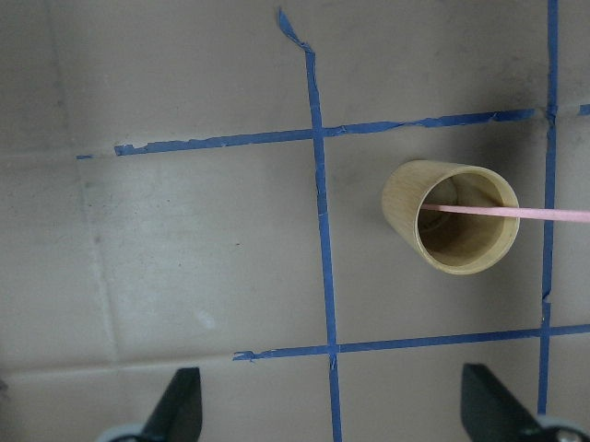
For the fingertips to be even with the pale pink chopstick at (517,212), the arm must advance 159 mm.
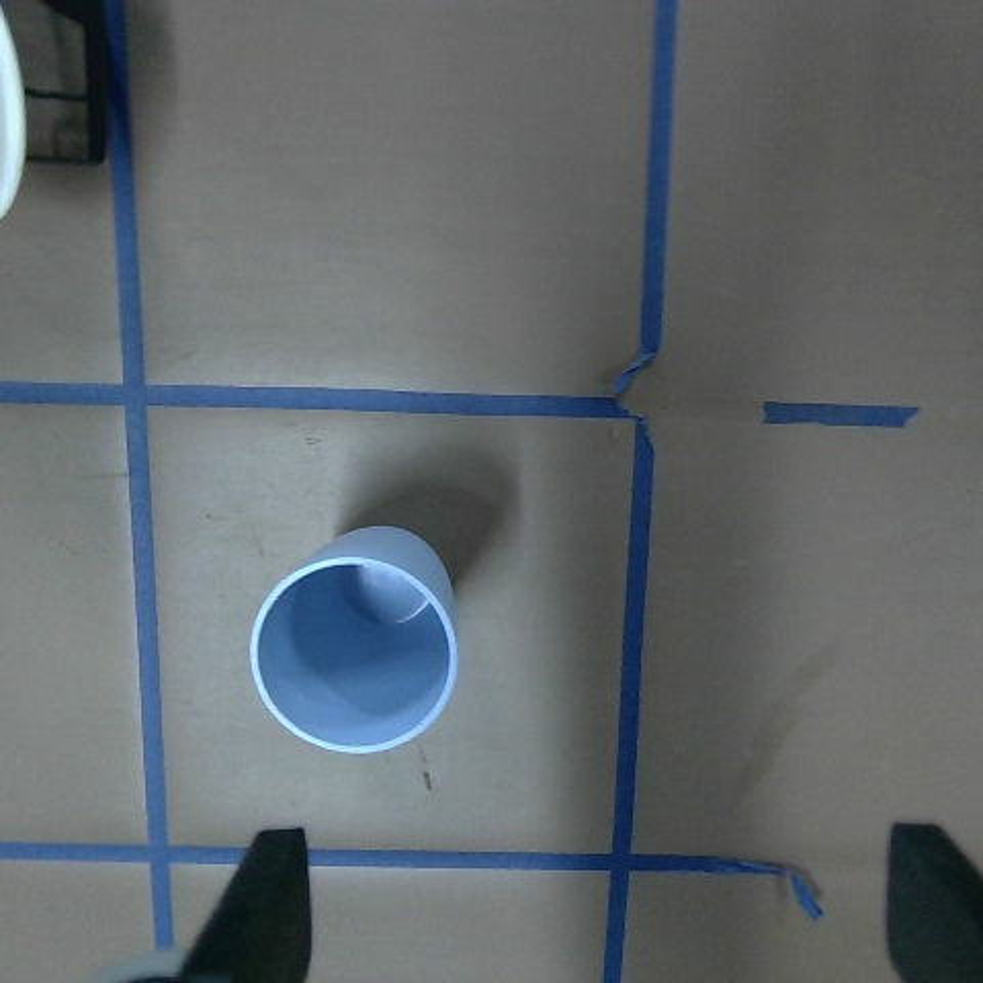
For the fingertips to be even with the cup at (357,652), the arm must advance 275 mm.
